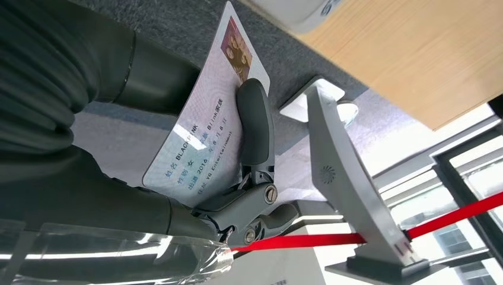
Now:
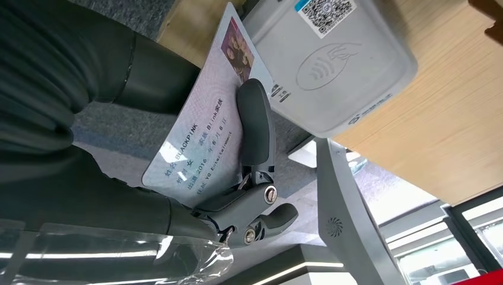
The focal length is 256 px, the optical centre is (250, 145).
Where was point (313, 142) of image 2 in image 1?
[303, 96]
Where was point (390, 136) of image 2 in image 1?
[366, 45]
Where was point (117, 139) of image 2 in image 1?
[106, 103]
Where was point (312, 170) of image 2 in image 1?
[304, 124]
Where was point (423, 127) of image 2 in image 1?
[398, 33]
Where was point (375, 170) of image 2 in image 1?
[366, 122]
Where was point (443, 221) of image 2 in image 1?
[432, 169]
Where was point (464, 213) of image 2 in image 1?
[451, 160]
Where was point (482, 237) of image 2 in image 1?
[468, 182]
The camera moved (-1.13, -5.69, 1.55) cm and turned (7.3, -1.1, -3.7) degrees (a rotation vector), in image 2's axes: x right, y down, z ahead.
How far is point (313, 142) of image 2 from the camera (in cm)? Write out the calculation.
Match in image 1: (303, 96)
Lens distortion: small
With the camera's turn undone = (303, 96) rotated by (-7.3, 1.1, 3.7) degrees = (309, 133)
Disparity in y = 133 - 142 = -9 px, too small to triangulate
Depth ≈ 145.0 cm
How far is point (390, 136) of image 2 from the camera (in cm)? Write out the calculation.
Match in image 1: (366, 45)
Lens distortion: small
With the camera's turn undone = (366, 45) rotated by (-7.3, 1.1, 3.7) degrees = (372, 88)
Disparity in y = 88 - 136 = -48 px
Pixels from centre = 88 - 145 = -57 px
Depth = (focal length * move down - pixels from centre * move ahead) / disparity = (256 * (-5.69) - (-57) * 1.55) / (-48) = (-1456.64 - (-88.35)) / (-48) = -1368.29 / (-48) = 28.5 cm
